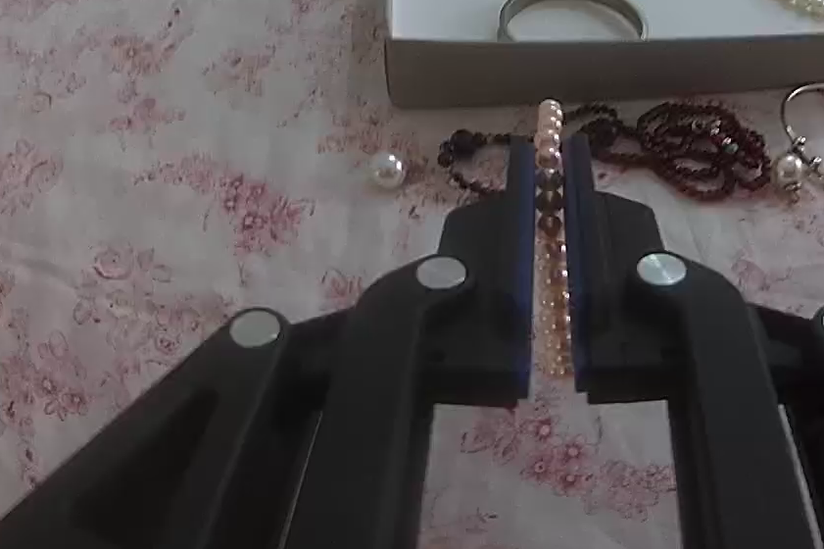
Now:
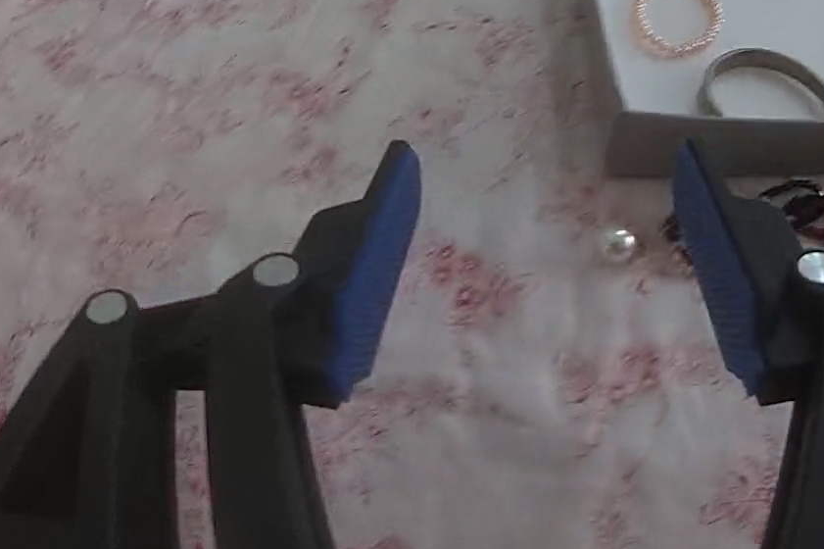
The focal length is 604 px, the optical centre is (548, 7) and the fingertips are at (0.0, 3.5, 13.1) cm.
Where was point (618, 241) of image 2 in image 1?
[389, 166]
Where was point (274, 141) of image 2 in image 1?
[107, 96]
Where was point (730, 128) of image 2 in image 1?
[508, 51]
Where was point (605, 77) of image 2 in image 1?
[384, 12]
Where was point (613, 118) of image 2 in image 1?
[384, 47]
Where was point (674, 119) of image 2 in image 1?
[446, 44]
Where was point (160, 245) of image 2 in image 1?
[12, 193]
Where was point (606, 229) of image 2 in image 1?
[381, 156]
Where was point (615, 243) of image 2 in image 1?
[387, 168]
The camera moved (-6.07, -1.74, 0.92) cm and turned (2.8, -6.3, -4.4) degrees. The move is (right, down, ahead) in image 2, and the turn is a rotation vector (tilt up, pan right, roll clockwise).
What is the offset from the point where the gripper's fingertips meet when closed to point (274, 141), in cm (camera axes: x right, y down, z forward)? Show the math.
Match in image 1: (107, 96)
Lens distortion: too large to triangulate
Depth by eye: about 21.3 cm
Right of the camera: about -10.6 cm
Down from the camera: about 5.2 cm
From the fingertips = (right, down, depth) - fingertips = (-10.6, 5.2, 21.3) - (0.0, 3.5, 13.1) = (-10.6, 1.7, 8.2) cm
Between the fingers? no
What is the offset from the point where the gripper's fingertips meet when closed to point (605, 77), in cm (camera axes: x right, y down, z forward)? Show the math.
Match in image 1: (384, 12)
Lens distortion: small
With the camera's turn undone = (384, 12) rotated by (-2.8, 6.3, 4.4) degrees = (452, 31)
Shift in x = 452 - 605 = -153 px
Pixels from centre = 452 - 548 = -96 px
Depth = (focal length * move right - pixels from centre * move ahead) / shift = (604 * (-6.07) - (-96) * 0.92) / (-153) = (-3666.28 - (-88.32)) / (-153) = -3577.96 / (-153) = 23.4 cm
Right of the camera = (x - centre x) * depth / focal length = (605 - 548) * 23.4 / 604 = 2.2 cm
Down from the camera = (y - centre y) * depth / focal length = (77 - 7) * 23.4 / 604 = 2.7 cm
From the fingertips = (right, down, depth) - fingertips = (2.2, 2.7, 23.4) - (0.0, 3.5, 13.1) = (2.2, -0.8, 10.3) cm
Between the fingers? no
